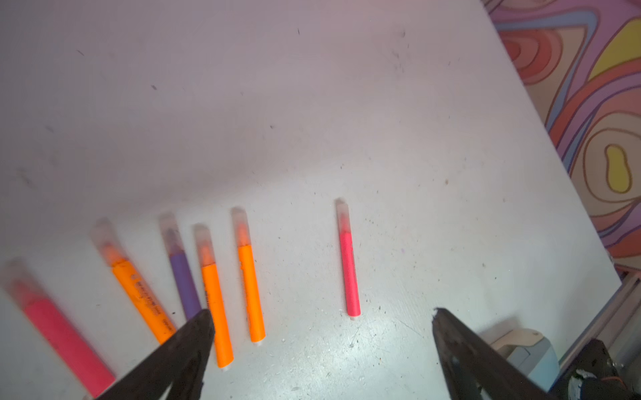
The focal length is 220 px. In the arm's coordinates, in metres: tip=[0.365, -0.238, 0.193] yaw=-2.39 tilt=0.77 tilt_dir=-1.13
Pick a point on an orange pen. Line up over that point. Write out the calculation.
Orange pen: pixel (145, 298)
Going straight down, the gripper lands at: (275, 284)
Error right in the picture: about -0.124 m
Error up in the picture: about -0.008 m
Picture right, in the arm's axes = (cos(yaw), sin(yaw)) = (cos(-2.39), sin(-2.39)) = (-0.731, -0.683)
Picture up, in the arm's axes = (-sin(yaw), cos(yaw)) = (0.683, -0.731)
Move = error right * picture right + error up * picture up = -0.124 * (-0.731, -0.683) + (-0.008) * (0.683, -0.731) = (0.085, 0.091) m
New position = tip + move = (0.365, -0.238) + (0.085, 0.091) = (0.450, -0.147) m
Length of the move = sqrt(0.085^2 + 0.091^2) = 0.125 m
Already lined up (within 0.02 m)? 0.125 >= 0.02, so no
